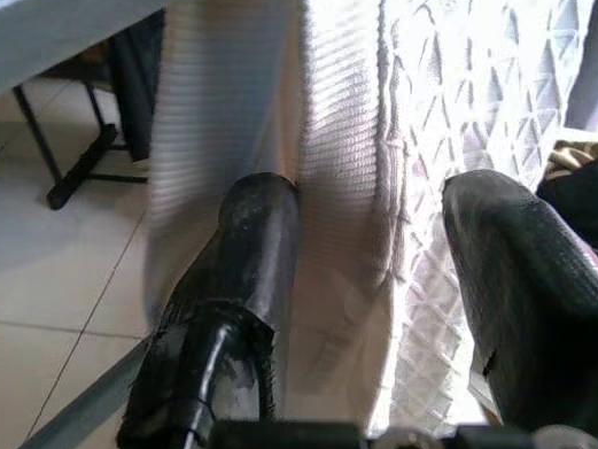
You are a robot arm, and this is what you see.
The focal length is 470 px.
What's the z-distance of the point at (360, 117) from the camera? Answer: Maybe 3.5 inches.
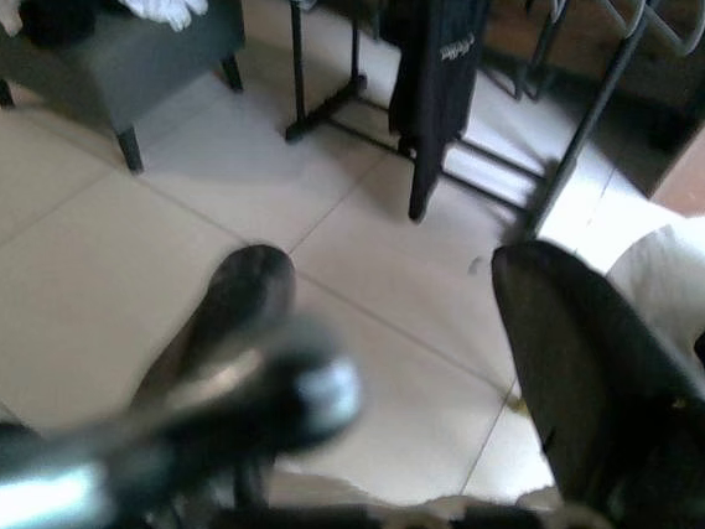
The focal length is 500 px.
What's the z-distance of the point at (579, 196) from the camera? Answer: Maybe 47.1 inches.
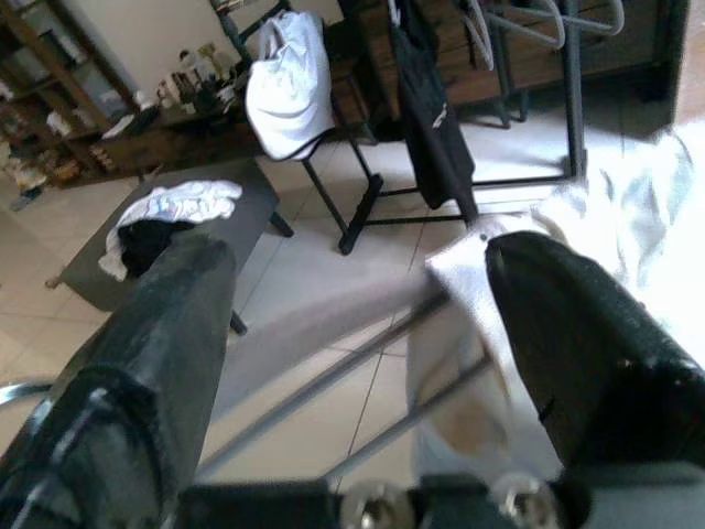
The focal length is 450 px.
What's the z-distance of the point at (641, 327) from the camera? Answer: Maybe 2.4 inches.
